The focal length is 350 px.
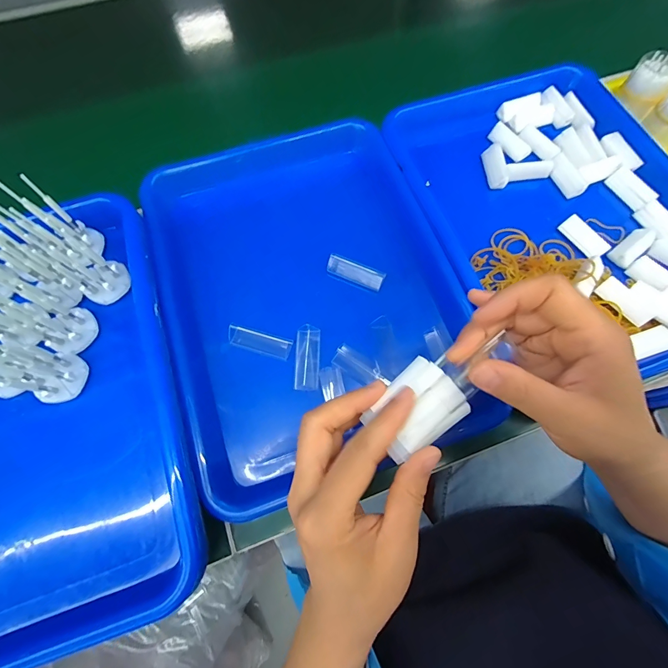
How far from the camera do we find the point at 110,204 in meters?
0.309

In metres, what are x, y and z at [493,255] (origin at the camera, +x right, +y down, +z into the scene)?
(0.150, -0.074, 0.327)

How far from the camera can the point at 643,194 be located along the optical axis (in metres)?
0.336

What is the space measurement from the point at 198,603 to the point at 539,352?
71.3 centimetres

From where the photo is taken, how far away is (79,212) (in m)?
0.305

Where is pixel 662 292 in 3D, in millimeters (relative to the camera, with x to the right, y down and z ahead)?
(277, -35, 294)

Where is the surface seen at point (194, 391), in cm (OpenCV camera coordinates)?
(-11.2, 4.7, 28.0)

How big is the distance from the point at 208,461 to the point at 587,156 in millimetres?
460

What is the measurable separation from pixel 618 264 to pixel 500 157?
15.1 cm

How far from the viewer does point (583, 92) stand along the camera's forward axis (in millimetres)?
371

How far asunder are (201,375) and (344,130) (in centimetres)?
27.5

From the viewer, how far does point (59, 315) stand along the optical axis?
0.288m

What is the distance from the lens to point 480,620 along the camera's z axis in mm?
241

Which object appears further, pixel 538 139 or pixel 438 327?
pixel 538 139

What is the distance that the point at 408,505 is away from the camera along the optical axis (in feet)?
0.612

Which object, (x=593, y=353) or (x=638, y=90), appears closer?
(x=593, y=353)

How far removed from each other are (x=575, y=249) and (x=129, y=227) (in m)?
0.410

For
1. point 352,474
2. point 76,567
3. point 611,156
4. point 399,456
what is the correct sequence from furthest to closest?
point 611,156
point 76,567
point 399,456
point 352,474

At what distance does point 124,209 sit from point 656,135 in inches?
20.62

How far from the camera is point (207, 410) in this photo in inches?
11.01

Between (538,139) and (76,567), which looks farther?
(538,139)

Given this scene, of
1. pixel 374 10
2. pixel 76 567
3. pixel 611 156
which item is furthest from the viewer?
pixel 374 10

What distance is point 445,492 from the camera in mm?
462
